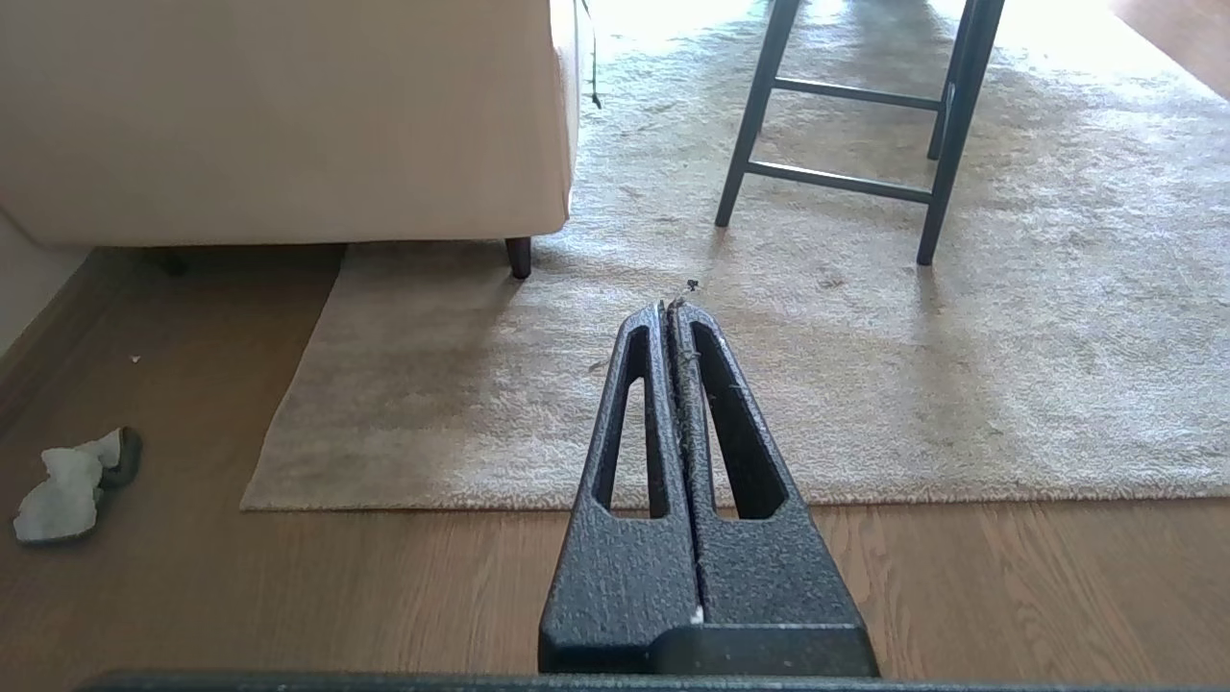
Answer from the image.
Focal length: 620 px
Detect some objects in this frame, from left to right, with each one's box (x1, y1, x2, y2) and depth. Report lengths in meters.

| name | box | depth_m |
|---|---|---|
| beige sofa | [0, 0, 579, 276] | 0.815 |
| beige rug | [243, 0, 1230, 509] | 0.999 |
| dark metal stool | [715, 0, 1004, 265] | 0.882 |

